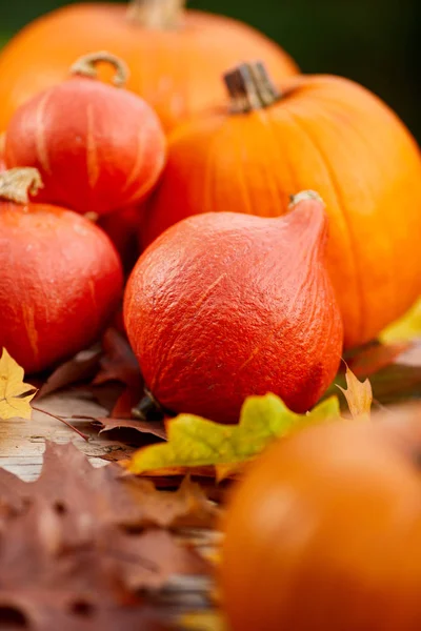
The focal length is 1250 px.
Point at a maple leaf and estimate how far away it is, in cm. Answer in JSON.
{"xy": [227, 439], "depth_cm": 82.8}
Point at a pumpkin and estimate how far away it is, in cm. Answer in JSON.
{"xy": [236, 312], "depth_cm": 91.8}
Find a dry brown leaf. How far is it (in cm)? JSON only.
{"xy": [134, 425], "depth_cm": 95.3}
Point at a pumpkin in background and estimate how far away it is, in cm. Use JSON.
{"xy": [88, 141], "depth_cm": 105.6}
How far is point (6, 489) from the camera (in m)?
0.82
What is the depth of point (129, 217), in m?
1.23
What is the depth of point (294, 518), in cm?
65.2
